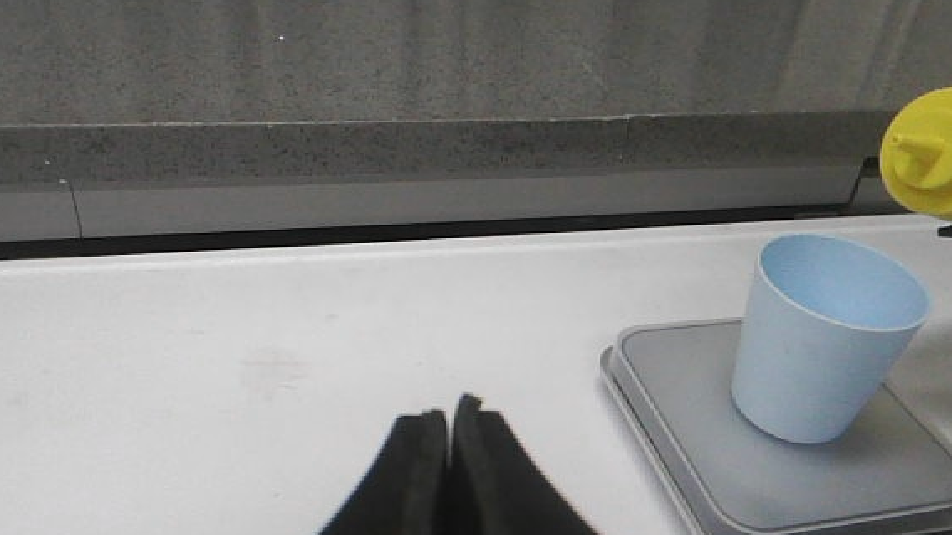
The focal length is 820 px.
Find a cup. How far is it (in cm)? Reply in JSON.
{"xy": [793, 368], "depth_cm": 37.7}
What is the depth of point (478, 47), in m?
0.663
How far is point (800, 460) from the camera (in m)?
0.401
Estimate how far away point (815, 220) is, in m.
0.671
